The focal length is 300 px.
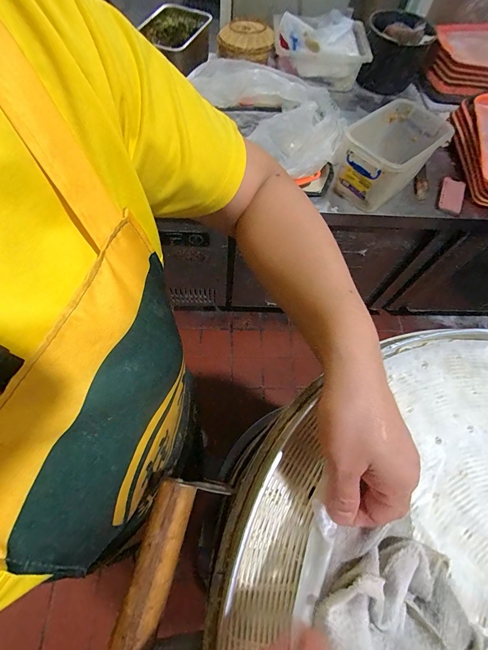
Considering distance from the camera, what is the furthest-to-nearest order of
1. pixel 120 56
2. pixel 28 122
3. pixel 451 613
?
pixel 451 613 → pixel 120 56 → pixel 28 122

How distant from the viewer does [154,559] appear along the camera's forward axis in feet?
0.715

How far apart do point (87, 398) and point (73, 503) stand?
6.7 cm

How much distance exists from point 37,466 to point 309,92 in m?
1.086

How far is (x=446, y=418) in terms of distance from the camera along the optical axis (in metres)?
0.289

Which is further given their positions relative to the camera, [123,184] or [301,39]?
[301,39]

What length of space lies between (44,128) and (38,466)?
0.186 meters

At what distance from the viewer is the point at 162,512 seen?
9.12 inches

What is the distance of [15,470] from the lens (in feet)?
0.540

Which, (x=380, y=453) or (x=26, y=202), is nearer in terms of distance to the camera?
(x=26, y=202)

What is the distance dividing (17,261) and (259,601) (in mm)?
281

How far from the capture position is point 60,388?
187 millimetres

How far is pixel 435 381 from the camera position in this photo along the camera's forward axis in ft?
0.996

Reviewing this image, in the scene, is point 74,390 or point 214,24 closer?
point 74,390

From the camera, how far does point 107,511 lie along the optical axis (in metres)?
0.219

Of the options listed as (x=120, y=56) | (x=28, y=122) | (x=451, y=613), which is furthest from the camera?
(x=451, y=613)

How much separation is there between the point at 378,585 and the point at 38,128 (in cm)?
33.2

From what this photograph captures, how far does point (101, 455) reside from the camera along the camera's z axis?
21.3 cm

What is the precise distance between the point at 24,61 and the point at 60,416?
19.0 centimetres

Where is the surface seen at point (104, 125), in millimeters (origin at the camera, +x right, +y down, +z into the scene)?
(-82, -118, 179)

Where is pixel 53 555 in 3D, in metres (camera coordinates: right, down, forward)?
(-0.115, 0.140, 0.184)

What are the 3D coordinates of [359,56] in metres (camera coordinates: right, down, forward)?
(0.417, -0.968, 1.092)

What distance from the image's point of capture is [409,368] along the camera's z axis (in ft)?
1.007
